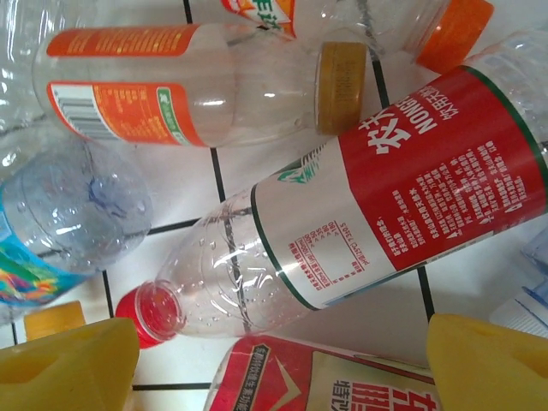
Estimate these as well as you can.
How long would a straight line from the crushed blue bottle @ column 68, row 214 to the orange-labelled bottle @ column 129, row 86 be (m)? about 0.071 m
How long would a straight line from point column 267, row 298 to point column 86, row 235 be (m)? about 0.102 m
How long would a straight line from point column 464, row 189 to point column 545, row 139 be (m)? about 0.026 m
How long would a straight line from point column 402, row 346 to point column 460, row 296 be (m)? about 0.037 m
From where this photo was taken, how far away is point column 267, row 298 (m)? about 0.132 m
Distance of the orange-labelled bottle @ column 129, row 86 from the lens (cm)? about 14.9 cm
